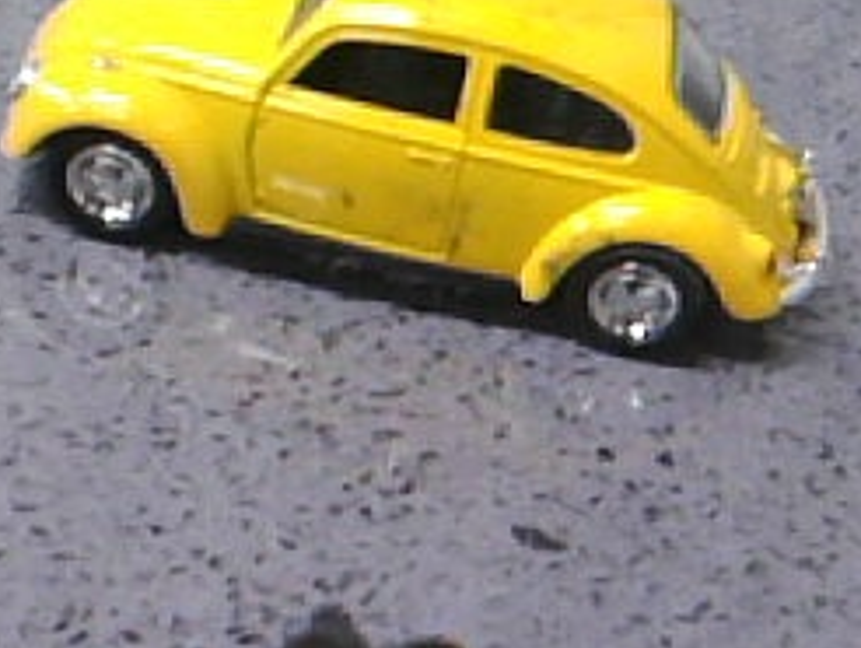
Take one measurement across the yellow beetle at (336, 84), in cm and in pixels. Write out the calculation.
Actual span ≈ 10.4 cm
Edges: (46, 20), (818, 191)
Span in pixels = √((818 − 46)² + (191 − 20)²) = 791 px
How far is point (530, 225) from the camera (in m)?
0.21
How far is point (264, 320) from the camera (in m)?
0.22
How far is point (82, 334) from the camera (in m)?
0.21
